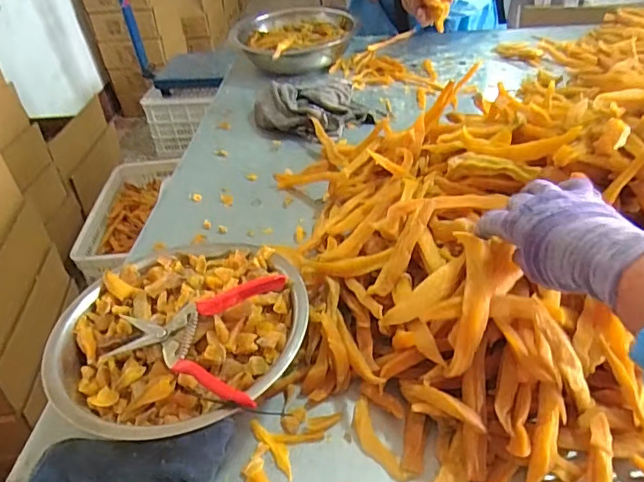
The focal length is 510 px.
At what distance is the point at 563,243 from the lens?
38.3 cm

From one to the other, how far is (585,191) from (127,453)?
449mm

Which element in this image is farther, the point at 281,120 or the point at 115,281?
the point at 281,120

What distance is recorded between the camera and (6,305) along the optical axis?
1108 mm

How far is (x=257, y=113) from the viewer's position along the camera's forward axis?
99.3 centimetres

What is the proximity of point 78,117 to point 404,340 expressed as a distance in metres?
1.89

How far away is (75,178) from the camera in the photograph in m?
1.97

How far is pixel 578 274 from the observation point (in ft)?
1.23

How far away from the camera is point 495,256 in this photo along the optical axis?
1.598ft

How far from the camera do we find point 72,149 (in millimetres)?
1955

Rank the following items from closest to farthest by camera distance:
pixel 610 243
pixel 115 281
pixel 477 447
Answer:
pixel 610 243, pixel 477 447, pixel 115 281

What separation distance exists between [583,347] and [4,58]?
264.5 centimetres

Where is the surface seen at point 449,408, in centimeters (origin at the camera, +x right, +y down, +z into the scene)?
(11.2, 14.7, 45.2)

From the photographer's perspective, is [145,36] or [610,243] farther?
[145,36]

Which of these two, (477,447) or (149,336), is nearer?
(477,447)

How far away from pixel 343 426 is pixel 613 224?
11.75 inches

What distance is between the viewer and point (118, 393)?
1.614ft

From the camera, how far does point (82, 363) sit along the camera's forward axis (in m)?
0.54

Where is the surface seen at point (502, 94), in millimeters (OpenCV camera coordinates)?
(258, -210, 737)

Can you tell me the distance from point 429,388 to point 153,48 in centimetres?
259.3

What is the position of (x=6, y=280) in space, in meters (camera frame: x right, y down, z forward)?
(-0.683, 0.086, 1.112)

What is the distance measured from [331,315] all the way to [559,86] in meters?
0.71

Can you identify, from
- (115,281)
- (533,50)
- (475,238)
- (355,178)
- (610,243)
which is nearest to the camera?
(610,243)
